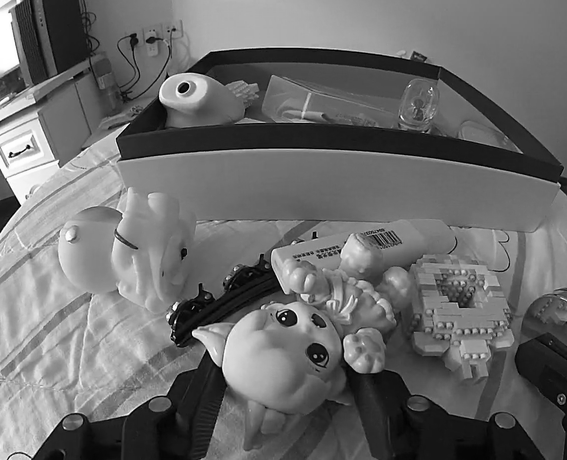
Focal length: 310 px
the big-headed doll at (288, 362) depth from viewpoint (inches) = 3
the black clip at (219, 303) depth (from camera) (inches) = 5
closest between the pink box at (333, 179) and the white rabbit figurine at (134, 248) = white rabbit figurine
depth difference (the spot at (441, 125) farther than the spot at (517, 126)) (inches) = 4
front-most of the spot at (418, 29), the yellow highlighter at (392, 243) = yellow highlighter at (392, 243)
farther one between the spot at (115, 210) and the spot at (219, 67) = spot at (219, 67)
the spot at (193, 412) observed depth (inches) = 3
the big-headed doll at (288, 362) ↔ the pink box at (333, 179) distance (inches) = 4
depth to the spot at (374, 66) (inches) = 13
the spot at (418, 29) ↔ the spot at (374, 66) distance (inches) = 46
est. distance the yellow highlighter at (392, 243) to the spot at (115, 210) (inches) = 5
